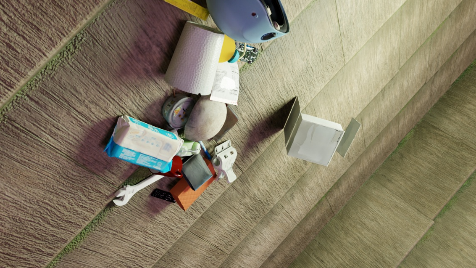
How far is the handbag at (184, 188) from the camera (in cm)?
137.8
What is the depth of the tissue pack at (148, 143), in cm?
107.5
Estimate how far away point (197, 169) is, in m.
1.295
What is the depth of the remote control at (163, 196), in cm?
135.8
